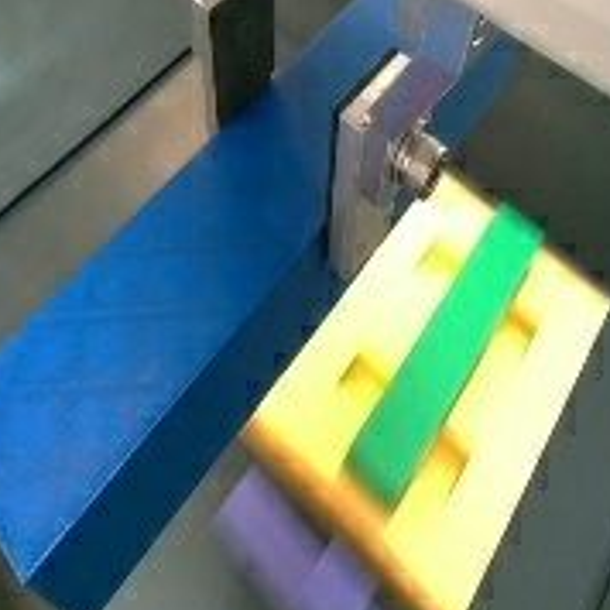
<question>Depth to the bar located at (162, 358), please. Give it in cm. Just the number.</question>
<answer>12.5</answer>
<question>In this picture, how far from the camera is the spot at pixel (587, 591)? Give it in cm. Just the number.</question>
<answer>39.3</answer>
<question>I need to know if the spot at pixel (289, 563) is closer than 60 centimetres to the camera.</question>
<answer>yes</answer>
